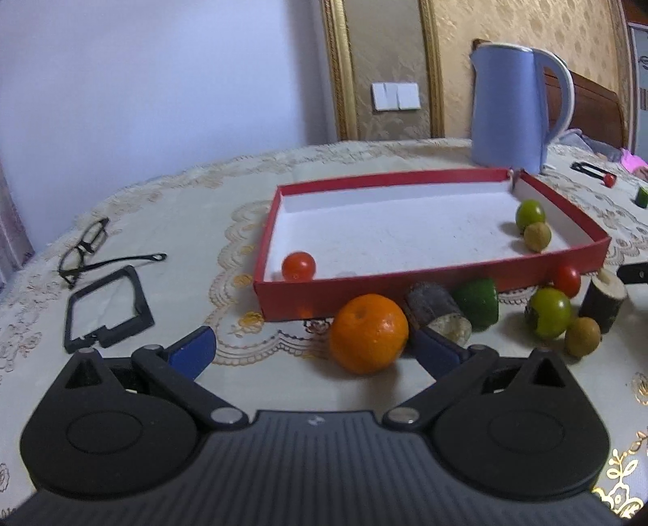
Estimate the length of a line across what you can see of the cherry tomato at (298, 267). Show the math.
Actual span ≈ 2.5 cm
Opposite edges: (282, 267), (315, 267)
Apparent span = 315 − 282 = 33 px
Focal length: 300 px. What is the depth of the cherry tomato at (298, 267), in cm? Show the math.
Depth = focal length × actual span ÷ apparent span = 300 × 2.5 ÷ 33 = 22.7 cm
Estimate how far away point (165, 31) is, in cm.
64.9
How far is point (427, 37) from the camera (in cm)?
77.9
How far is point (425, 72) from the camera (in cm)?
84.5
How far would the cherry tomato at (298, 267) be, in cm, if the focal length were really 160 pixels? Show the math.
Depth = focal length × actual span ÷ apparent span = 160 × 2.5 ÷ 33 = 12.1 cm
